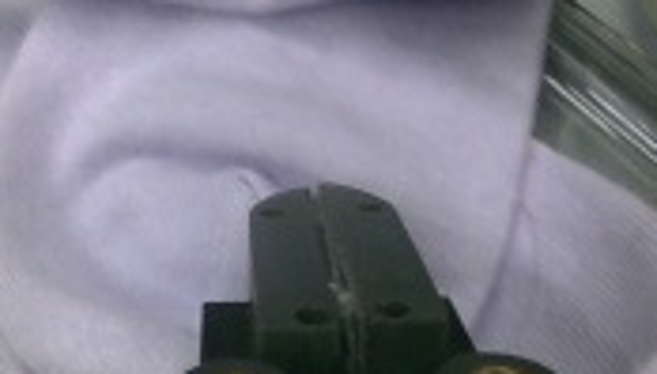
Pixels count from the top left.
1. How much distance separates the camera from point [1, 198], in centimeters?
Point [1, 198] sits about 11.4 cm away.
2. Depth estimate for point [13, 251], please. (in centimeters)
10.8 cm from the camera.
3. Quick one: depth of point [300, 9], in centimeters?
Somewhere near 12.7 cm.
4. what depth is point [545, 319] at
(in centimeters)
The depth is 10.1 cm.
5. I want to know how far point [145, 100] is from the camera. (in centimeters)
Estimated at 12.1 cm.
